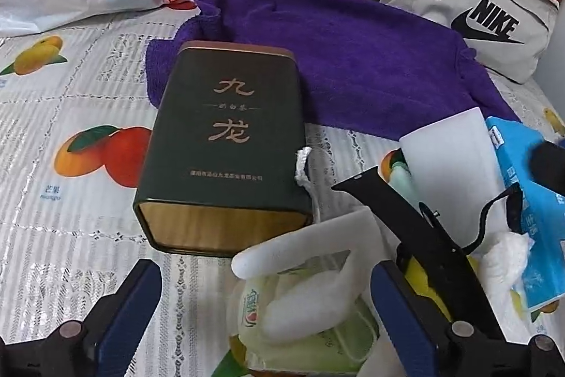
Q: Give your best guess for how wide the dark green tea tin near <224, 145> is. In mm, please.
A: 70
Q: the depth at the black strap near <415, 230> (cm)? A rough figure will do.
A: 13
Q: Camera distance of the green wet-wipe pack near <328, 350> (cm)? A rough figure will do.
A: 13
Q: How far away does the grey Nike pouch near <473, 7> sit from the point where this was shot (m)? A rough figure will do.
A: 0.33
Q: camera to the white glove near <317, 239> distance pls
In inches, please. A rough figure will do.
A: 5
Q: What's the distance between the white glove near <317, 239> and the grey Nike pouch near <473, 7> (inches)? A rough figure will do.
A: 17
